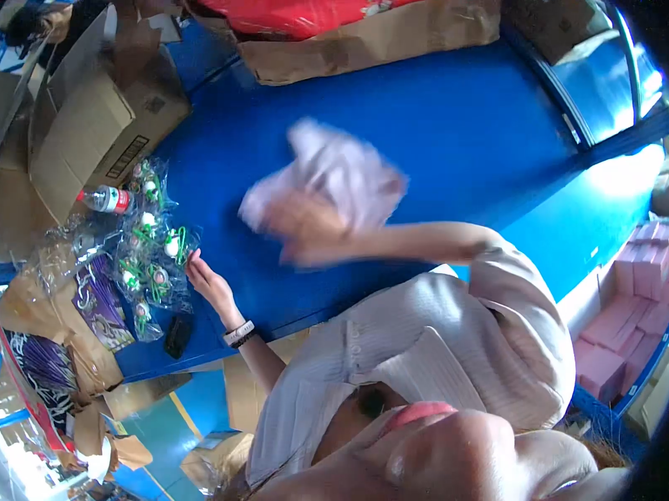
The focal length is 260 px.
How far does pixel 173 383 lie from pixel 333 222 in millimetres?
2037

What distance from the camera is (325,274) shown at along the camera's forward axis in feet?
1.333

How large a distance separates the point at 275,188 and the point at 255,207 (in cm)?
5.0

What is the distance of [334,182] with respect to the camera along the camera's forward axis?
41.3 cm

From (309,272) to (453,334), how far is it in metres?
0.259

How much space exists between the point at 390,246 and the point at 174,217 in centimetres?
44.6

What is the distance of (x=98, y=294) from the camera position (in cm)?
46.0

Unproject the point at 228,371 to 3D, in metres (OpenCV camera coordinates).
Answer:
(-0.358, 0.428, 0.768)

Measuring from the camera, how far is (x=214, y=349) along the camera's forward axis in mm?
480

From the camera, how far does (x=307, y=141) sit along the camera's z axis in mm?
431

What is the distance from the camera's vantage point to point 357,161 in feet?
1.380

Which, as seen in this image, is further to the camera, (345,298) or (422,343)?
(345,298)

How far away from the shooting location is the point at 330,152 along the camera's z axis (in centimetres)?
42.4

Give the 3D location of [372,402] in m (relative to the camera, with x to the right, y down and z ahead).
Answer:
(0.037, 0.134, 0.197)

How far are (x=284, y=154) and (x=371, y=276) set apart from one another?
0.263 m

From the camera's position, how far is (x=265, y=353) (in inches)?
17.90

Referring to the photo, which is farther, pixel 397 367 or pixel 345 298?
pixel 345 298

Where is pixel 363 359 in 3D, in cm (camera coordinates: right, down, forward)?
(3.1, 10.6, 23.4)

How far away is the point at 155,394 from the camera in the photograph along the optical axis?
128.2 cm

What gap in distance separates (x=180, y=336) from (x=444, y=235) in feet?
1.799
